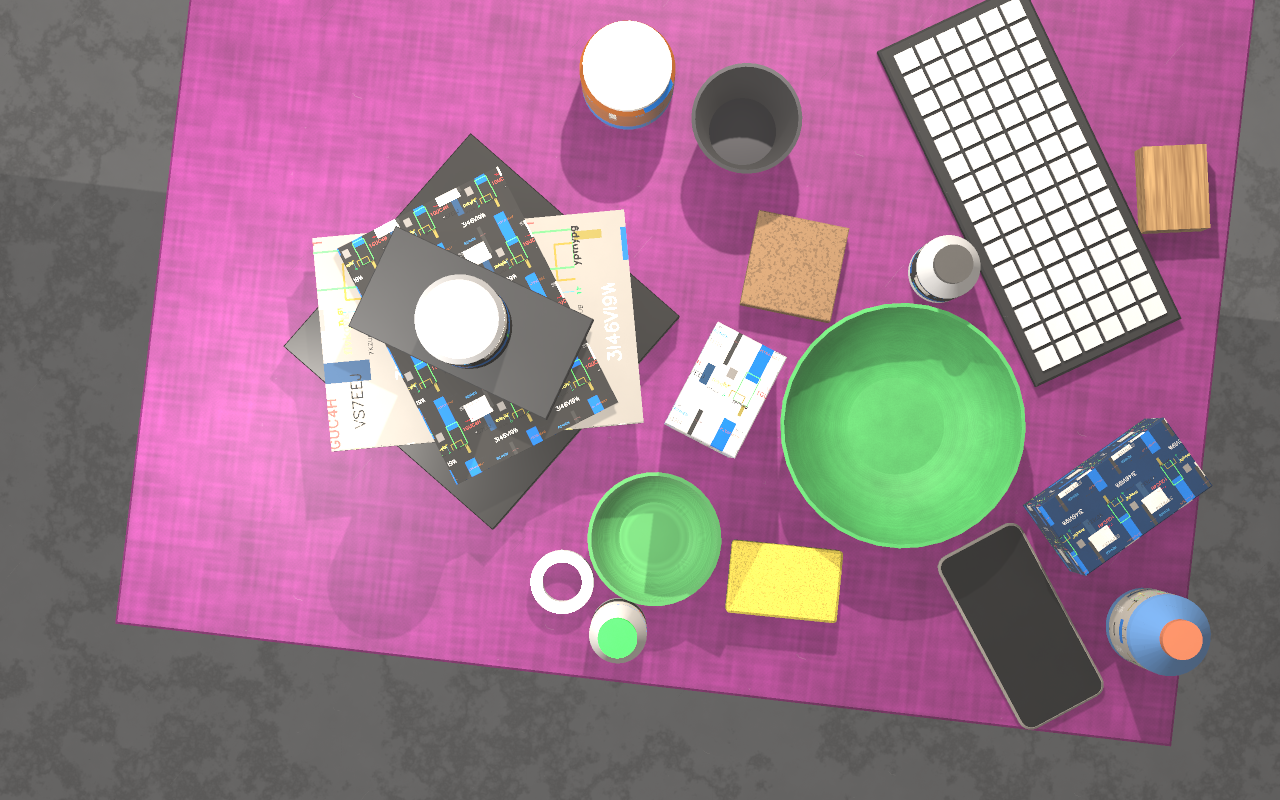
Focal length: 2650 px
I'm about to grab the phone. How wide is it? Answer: ~8 centimetres
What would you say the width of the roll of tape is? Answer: ~5 centimetres
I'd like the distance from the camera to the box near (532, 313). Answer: ~206 centimetres
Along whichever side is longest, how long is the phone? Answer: ~16 centimetres
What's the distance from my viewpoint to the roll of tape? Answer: ~214 centimetres
